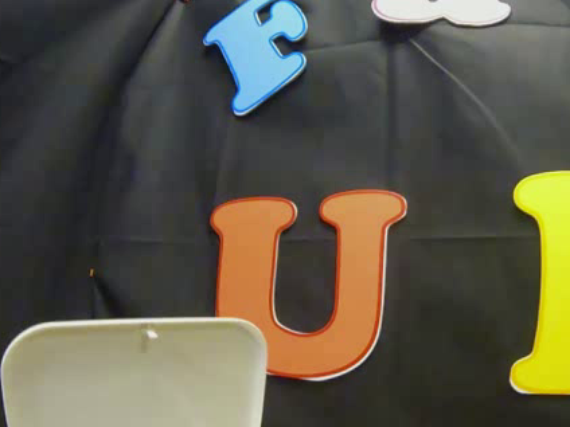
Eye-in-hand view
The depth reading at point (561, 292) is 40.7 cm.
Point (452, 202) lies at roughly 51.0 cm from the camera.
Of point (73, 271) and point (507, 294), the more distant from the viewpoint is point (73, 271).
